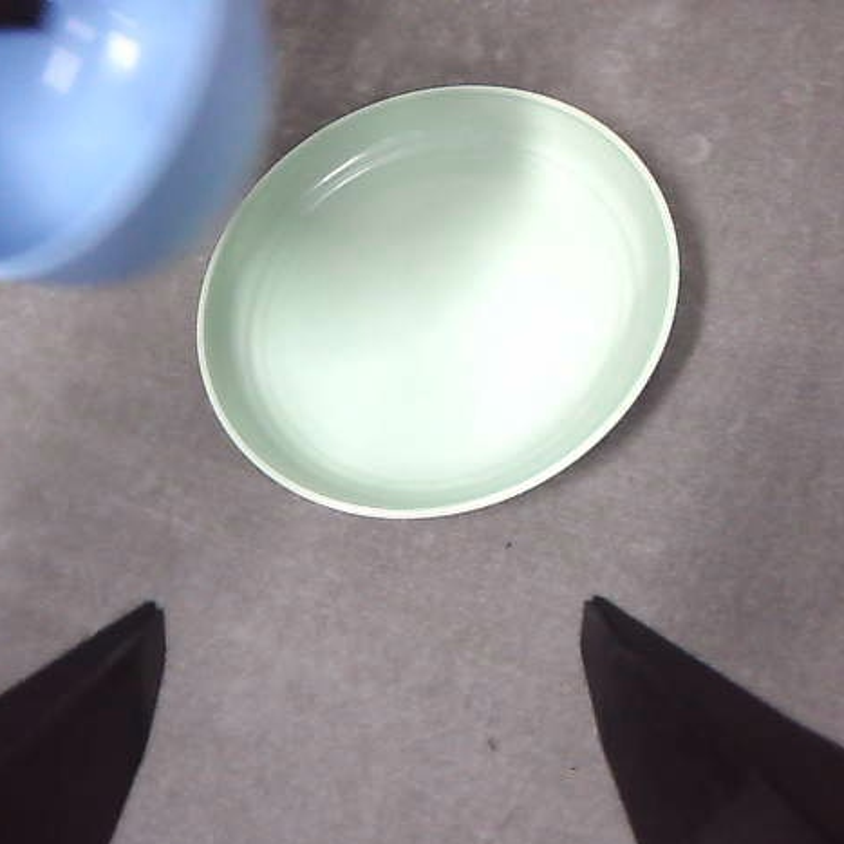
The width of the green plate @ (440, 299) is 19.7 centimeters.
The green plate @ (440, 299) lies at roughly 35.3 centimeters from the camera.
